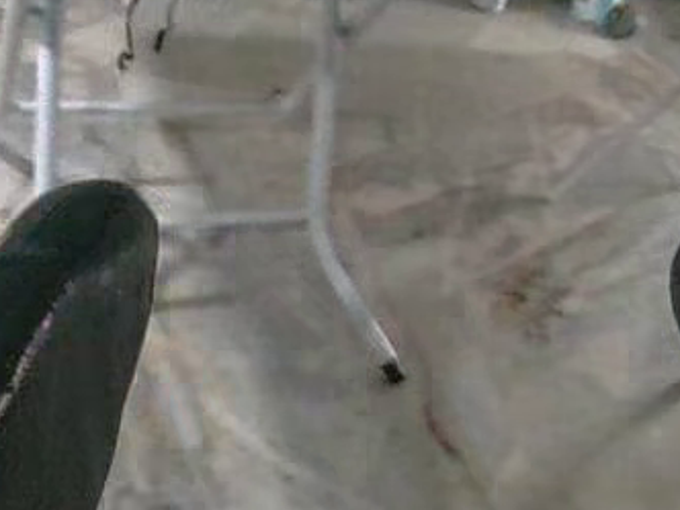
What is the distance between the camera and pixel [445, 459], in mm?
About 1068 mm
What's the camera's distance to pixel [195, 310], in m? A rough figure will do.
About 1.11 m
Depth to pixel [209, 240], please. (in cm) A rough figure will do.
About 120 cm
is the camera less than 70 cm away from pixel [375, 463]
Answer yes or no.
No
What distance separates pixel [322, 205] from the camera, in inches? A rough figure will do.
About 43 in
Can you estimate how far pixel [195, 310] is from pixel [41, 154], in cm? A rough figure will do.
About 30 cm
